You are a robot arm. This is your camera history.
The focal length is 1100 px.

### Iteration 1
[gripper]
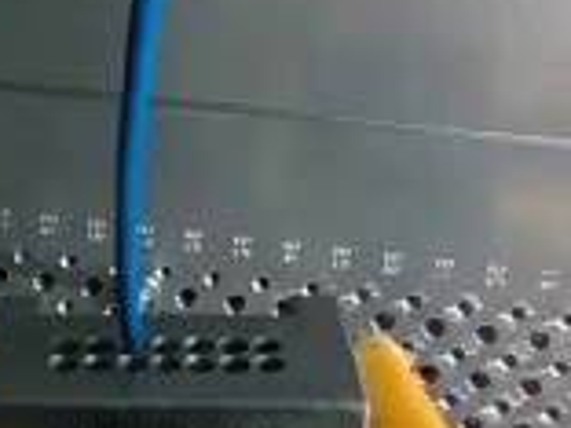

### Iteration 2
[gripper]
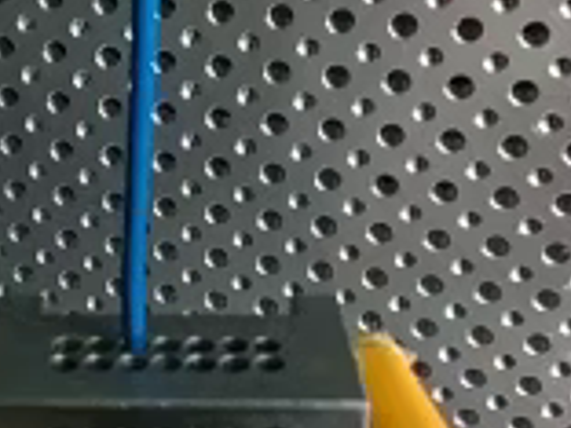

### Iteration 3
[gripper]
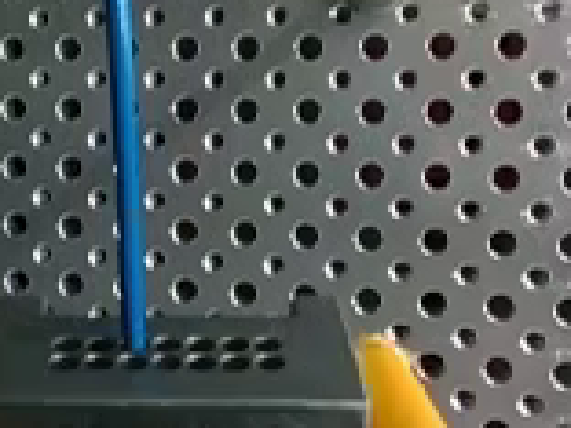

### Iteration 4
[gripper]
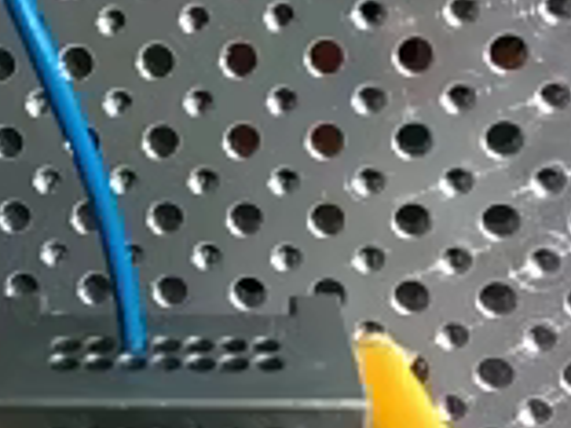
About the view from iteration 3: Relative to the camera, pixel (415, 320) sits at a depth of fourteen inches.
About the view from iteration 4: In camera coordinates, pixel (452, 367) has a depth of eleven inches.
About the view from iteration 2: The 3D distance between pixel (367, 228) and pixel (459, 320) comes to two inches.
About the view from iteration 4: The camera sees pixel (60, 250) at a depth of eleven inches.
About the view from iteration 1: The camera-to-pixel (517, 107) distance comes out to seventeen inches.
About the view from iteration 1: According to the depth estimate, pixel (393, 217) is seventeen inches from the camera.
